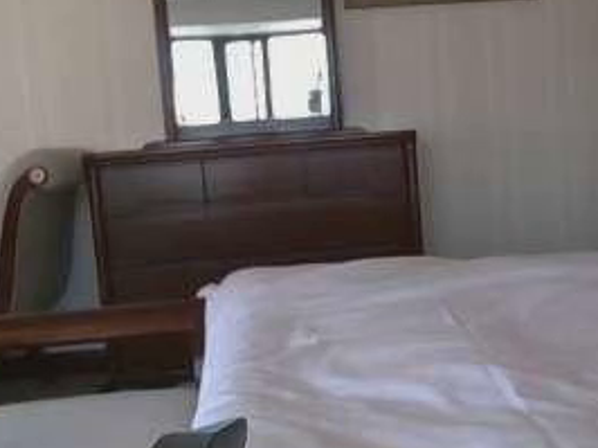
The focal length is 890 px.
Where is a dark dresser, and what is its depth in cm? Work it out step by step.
Position in the image: (185, 210)
Edges: (95, 228), (420, 199)
Size in pixels = √((420 - 95)² + (228 - 199)²) = 326 px
True size ≈ 113.5 cm
Distance = focal length × true size / size in pixels = 890 × 113.5 / 326 = 309.9 cm
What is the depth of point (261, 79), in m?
3.505
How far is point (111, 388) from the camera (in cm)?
309.8
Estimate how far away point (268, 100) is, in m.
3.515
